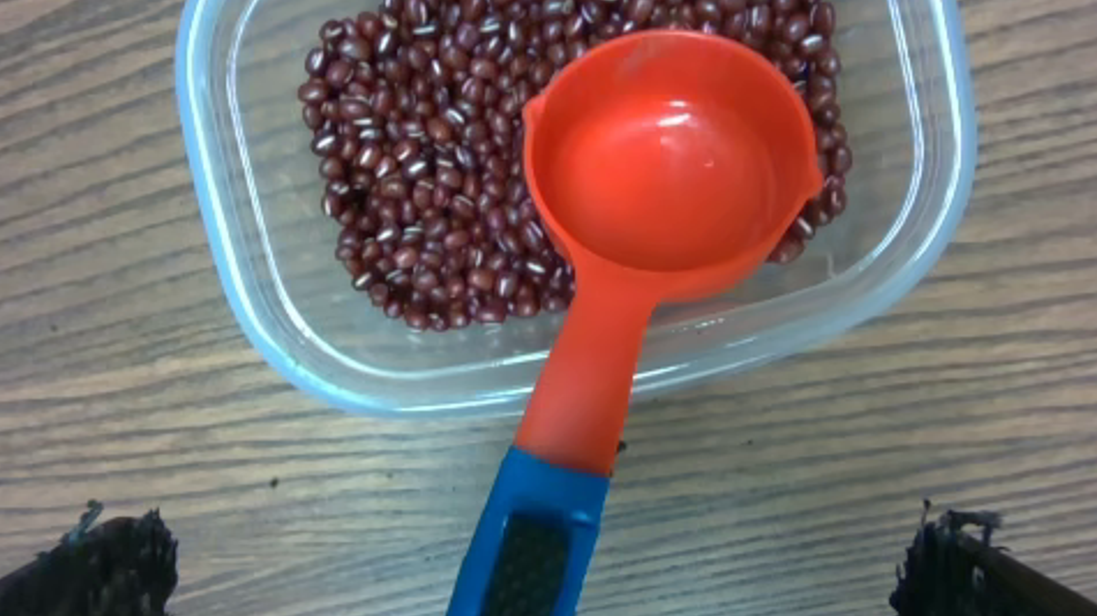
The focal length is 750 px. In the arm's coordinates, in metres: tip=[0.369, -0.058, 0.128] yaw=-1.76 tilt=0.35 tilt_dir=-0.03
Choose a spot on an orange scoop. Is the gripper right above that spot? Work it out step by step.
Orange scoop: at (670, 139)
Going straight down, the gripper lands at: (559, 441)
Error right in the picture ~ 0.025 m
Error up in the picture ~ 0.064 m
Picture right, in the arm's axes = (cos(yaw), sin(yaw)) = (cos(-1.76), sin(-1.76)) = (-0.188, -0.982)
Picture up, in the arm's axes = (-sin(yaw), cos(yaw)) = (0.982, -0.188)
Move = error right * picture right + error up * picture up = 0.025 * (-0.188, -0.982) + 0.064 * (0.982, -0.188) = (0.058, -0.037) m
Goal = tip + move = (0.369, -0.058) + (0.058, -0.037) = (0.427, -0.095) m
Length of the move = sqrt(0.058**2 + (-0.037)**2) = 0.069 m
Lined up (within 0.02 m)? 0.069 >= 0.02, so no
